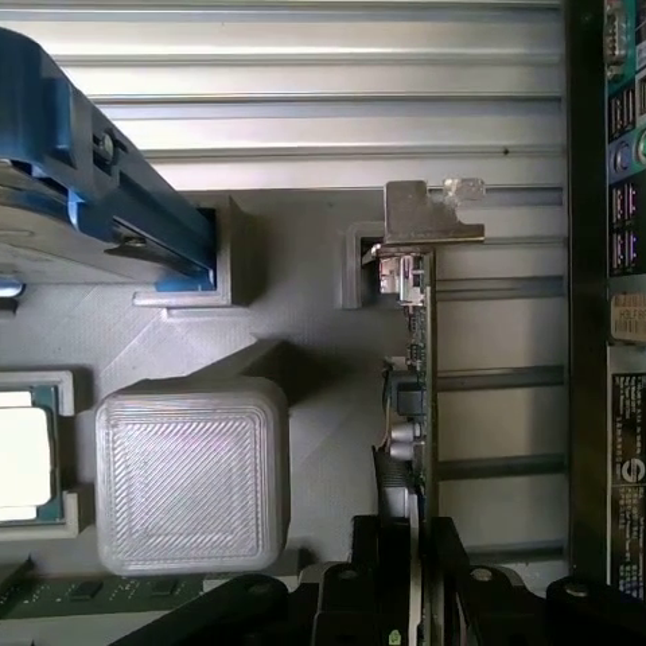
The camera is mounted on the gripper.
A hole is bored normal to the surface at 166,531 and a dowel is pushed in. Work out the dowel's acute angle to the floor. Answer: 85°.
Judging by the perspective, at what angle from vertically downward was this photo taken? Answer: 2°.
